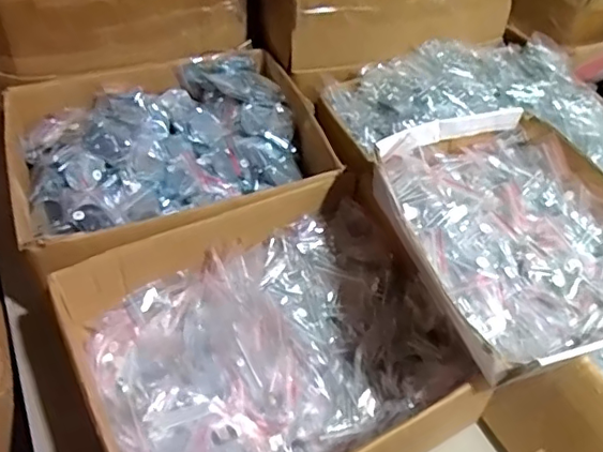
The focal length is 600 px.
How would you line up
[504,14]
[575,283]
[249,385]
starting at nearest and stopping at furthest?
[575,283], [249,385], [504,14]

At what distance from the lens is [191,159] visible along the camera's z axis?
0.701 m

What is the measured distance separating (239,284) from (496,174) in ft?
0.859

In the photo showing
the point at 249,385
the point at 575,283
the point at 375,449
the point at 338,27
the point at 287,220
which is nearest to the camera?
the point at 375,449

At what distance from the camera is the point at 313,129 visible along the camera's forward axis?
2.242 feet

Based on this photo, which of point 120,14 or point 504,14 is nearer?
point 120,14

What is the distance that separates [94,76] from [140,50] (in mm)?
61

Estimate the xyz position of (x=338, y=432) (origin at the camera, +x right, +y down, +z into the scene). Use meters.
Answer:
(0.032, 0.175, 0.510)

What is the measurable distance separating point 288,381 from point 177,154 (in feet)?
1.003

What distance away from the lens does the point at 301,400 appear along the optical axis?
533 millimetres

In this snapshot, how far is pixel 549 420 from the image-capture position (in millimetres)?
502

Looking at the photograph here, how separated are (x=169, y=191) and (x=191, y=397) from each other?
0.247 meters

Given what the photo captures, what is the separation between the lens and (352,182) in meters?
0.617

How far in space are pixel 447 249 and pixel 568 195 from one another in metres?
0.133

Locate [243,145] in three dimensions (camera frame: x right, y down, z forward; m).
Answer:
(-0.067, -0.093, 0.697)

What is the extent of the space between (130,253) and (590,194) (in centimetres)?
41.0

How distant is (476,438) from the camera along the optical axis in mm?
595

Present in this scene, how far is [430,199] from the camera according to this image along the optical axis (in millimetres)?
533

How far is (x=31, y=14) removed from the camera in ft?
2.085

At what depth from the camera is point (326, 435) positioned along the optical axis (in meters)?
0.507

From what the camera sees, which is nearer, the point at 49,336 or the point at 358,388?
the point at 358,388

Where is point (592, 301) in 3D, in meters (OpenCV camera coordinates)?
(0.233, 0.060, 0.477)

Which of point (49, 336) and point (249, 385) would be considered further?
point (49, 336)
